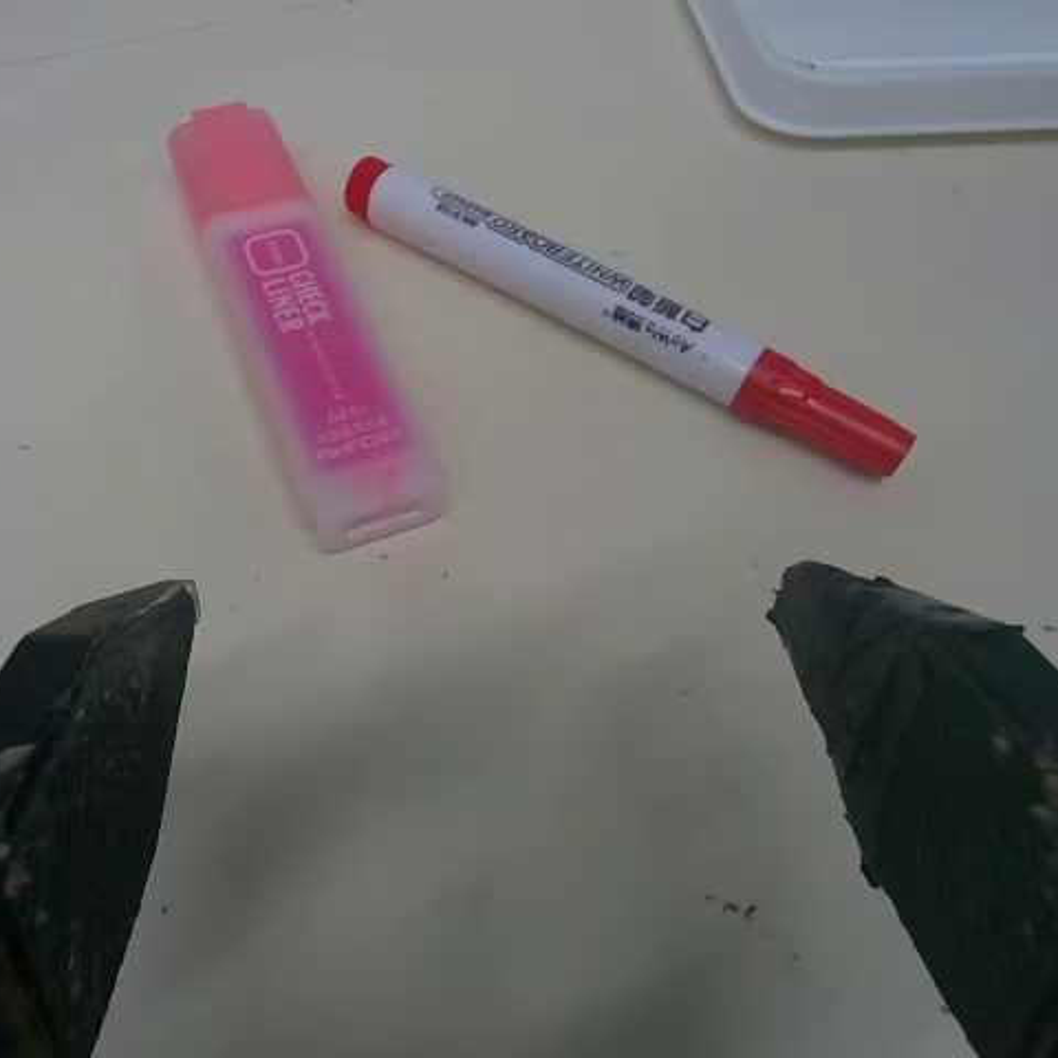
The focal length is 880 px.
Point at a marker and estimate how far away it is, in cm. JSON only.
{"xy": [538, 270], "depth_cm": 17.5}
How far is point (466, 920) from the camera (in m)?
0.13
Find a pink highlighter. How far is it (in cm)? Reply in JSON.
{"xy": [366, 474], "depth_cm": 14.7}
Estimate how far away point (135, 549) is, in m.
0.15
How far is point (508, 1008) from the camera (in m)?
0.12
